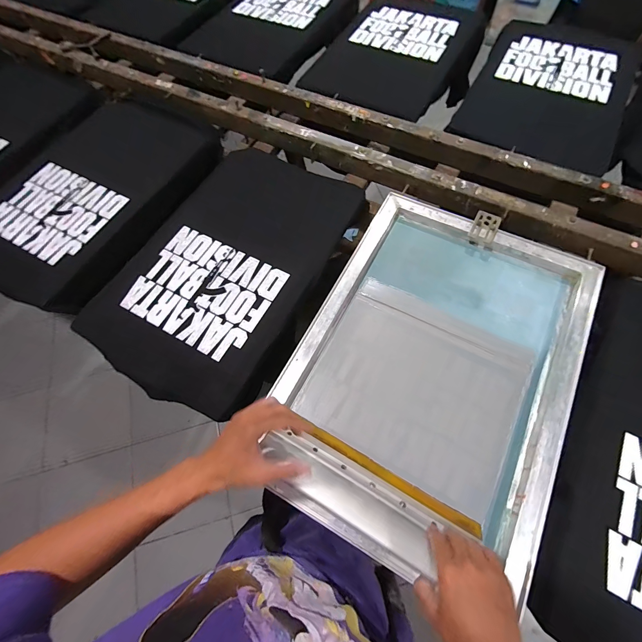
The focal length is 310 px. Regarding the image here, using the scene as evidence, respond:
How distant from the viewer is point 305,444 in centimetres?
50.4

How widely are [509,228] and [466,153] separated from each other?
24.6 cm

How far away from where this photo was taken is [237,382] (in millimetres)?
611

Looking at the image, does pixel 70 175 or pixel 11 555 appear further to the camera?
pixel 70 175

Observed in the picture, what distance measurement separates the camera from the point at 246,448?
38.4 cm

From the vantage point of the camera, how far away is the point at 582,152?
2.597 ft

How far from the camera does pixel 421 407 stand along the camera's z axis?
568 mm

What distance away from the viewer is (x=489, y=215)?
27.48 inches

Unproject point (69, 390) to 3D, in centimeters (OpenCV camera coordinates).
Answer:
(-125.0, 34.4, 156.2)

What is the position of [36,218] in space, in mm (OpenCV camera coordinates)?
(-723, -262, 799)

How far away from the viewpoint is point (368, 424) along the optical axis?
1.861 ft

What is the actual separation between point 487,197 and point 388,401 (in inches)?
19.82

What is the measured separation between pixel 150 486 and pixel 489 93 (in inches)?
48.47

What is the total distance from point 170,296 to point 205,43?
1211 mm

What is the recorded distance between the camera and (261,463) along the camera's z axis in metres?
0.390

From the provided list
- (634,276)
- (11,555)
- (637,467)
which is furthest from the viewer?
(634,276)

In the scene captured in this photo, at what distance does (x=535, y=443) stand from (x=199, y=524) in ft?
4.403

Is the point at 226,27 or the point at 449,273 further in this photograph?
the point at 226,27

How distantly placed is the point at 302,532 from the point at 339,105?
100.7 centimetres

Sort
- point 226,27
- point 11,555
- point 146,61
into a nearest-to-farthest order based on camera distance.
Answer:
point 11,555 < point 146,61 < point 226,27

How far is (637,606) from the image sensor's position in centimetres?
44.1

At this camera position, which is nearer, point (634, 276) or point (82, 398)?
point (634, 276)

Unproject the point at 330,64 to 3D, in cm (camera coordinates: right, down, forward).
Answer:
(3.3, -85.7, 105.0)
